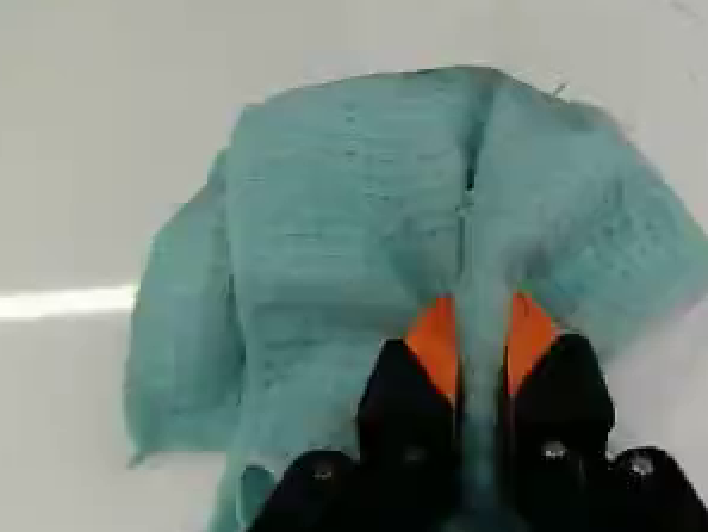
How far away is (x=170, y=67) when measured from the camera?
11.64 inches

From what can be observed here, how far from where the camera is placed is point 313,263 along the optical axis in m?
0.189

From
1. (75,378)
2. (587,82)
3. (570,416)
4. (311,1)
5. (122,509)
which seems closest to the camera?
(570,416)

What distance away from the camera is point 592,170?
0.177 m

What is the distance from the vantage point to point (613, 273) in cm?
17.9

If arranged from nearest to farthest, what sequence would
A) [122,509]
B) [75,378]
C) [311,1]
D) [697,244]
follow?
[697,244] < [122,509] < [75,378] < [311,1]

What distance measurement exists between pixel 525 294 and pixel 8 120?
25.6 cm

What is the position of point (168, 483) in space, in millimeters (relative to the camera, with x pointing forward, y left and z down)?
(210, 59, 71)

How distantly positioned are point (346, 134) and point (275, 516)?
0.123 metres

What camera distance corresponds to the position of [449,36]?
280 mm

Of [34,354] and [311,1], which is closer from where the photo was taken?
[34,354]

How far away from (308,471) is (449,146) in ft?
0.353

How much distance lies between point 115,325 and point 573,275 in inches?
6.72

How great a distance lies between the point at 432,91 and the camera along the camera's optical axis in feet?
0.652

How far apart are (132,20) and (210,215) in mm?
161

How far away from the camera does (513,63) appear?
26.6cm

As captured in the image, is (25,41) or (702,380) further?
(25,41)

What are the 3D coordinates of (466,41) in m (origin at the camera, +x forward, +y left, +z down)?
(0.277, -0.056, -0.114)

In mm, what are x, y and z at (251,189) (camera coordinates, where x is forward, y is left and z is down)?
(206, 34, -27)

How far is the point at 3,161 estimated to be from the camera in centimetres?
28.4

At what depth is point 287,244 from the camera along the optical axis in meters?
0.194

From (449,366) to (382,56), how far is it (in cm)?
19.2

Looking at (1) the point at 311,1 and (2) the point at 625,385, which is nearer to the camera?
(2) the point at 625,385
